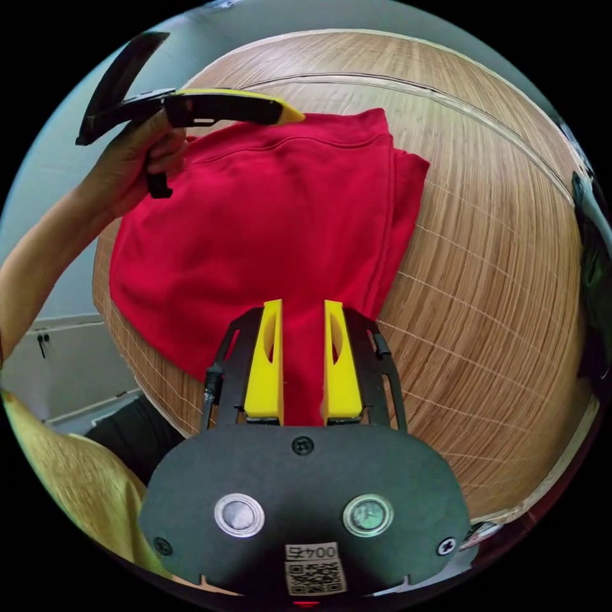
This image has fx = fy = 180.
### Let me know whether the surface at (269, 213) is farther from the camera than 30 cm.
No.

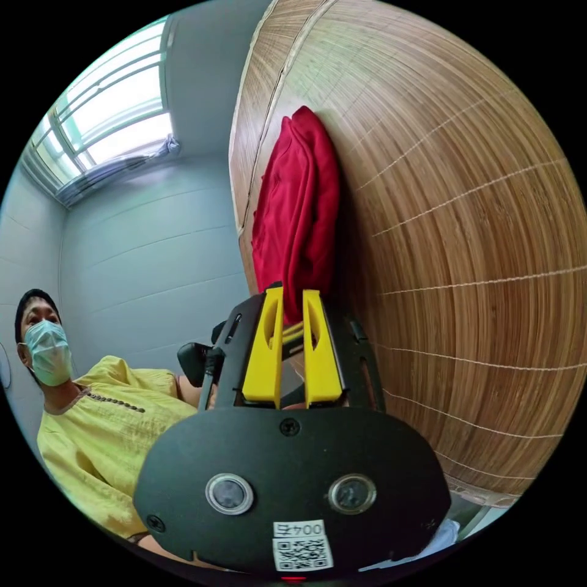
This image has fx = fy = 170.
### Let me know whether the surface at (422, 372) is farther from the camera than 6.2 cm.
Yes.

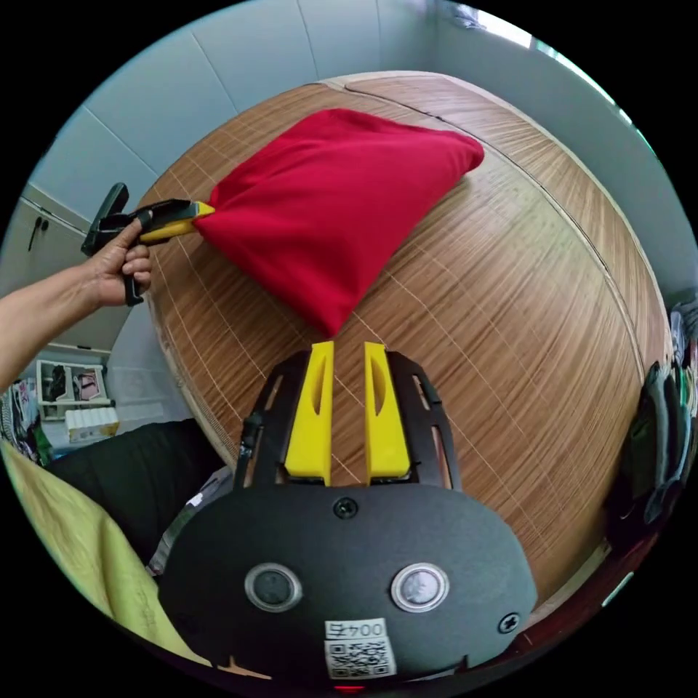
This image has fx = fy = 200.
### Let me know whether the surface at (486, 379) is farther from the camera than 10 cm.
Yes.

